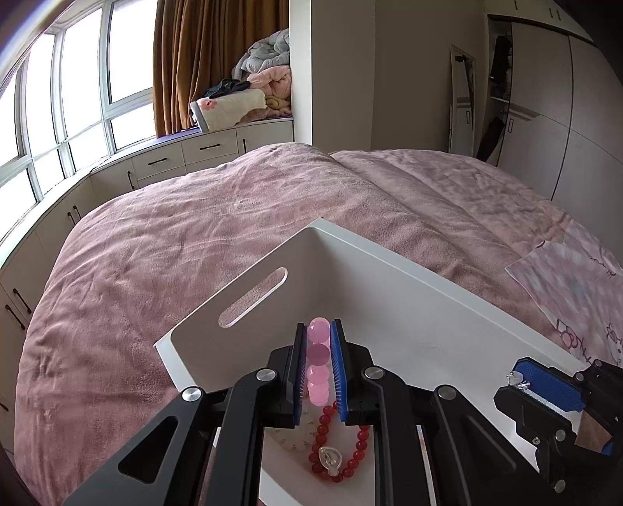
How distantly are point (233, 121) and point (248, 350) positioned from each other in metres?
1.455

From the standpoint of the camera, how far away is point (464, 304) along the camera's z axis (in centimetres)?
14.0

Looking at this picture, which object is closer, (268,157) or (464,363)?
(464,363)

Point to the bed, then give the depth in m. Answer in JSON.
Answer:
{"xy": [195, 234], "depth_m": 0.386}

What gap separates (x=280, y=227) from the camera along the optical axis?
36.8 centimetres

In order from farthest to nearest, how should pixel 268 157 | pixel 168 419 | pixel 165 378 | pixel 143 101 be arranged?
pixel 143 101 > pixel 268 157 > pixel 165 378 > pixel 168 419

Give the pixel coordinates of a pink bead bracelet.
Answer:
(317, 368)

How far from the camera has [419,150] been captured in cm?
86.2

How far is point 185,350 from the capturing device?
163mm

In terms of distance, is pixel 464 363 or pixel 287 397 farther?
pixel 464 363

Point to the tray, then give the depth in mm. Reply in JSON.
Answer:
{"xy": [409, 288], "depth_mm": 174}

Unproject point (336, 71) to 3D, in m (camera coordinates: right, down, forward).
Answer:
(0.118, -1.041, 0.940)

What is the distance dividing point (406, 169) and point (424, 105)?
3.966ft

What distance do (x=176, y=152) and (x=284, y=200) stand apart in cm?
127.9

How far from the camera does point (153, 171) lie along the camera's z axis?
118.5cm

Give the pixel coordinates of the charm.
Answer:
(516, 380)

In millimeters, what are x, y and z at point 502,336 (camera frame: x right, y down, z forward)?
(132, 47, 124)

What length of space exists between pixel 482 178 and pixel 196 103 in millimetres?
1570

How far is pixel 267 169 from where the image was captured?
19.69 inches

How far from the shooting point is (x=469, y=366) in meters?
0.167

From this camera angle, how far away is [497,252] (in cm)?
32.4

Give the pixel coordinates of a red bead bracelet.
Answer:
(335,444)
